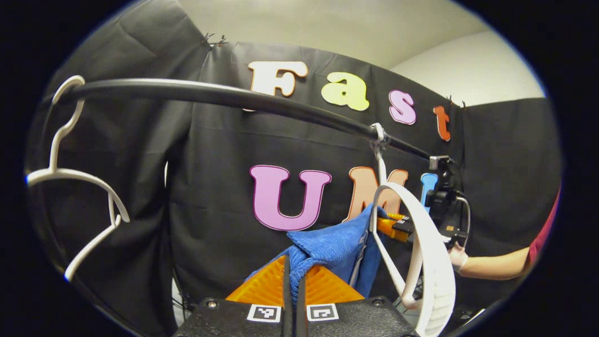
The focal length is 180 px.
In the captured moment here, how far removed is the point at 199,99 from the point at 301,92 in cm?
67.8

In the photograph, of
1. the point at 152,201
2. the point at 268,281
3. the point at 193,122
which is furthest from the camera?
the point at 193,122

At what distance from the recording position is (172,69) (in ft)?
1.49

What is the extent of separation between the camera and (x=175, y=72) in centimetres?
47.7

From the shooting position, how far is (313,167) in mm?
702

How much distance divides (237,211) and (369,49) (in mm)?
2129

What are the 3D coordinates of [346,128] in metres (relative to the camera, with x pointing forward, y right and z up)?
(0.183, 0.050, 0.049)

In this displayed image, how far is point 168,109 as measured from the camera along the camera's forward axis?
19.82 inches

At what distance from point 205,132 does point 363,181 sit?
68.1 cm

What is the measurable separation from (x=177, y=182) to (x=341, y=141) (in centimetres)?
69.4

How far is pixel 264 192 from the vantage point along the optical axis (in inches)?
26.16

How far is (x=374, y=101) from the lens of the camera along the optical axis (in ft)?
2.54

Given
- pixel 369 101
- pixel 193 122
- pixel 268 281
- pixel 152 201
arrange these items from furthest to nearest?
pixel 369 101 > pixel 193 122 > pixel 152 201 > pixel 268 281

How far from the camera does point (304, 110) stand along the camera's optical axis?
0.500 ft

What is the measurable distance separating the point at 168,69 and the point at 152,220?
63.6cm

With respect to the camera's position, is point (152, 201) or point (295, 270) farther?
point (152, 201)

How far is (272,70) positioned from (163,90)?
0.72 meters

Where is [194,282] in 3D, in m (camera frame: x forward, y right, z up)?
(0.567, -0.484, -0.599)

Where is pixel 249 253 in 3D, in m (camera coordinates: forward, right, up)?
(0.636, -0.203, -0.389)

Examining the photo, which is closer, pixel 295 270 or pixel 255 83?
pixel 295 270

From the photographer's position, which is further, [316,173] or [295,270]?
[316,173]

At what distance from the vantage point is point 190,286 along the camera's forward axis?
56.0cm

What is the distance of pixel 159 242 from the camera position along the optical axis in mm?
480
